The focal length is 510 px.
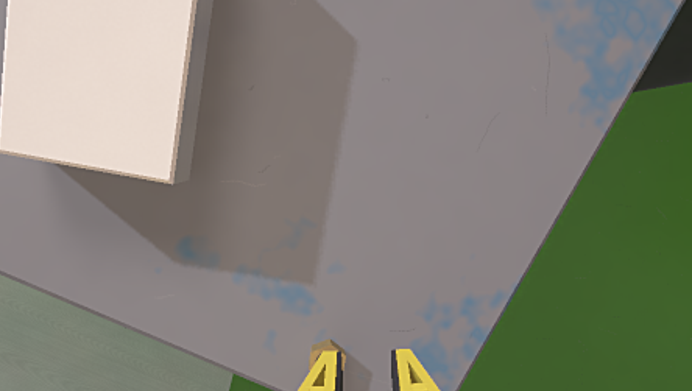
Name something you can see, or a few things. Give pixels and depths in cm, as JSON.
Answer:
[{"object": "box", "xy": [109, 24], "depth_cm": 11.2}, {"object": "nut", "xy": [324, 346], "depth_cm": 13.8}]

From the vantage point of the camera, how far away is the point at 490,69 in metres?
0.142

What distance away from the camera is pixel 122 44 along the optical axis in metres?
0.113

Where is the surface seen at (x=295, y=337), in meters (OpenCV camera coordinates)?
(-0.014, 0.041, 0.142)

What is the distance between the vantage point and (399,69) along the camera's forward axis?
13.9cm

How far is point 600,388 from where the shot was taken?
3.871 ft

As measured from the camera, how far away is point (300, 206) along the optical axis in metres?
0.139

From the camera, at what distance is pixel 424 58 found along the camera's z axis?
14.0 centimetres

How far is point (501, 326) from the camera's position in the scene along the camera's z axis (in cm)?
113.9

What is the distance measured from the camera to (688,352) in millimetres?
1197
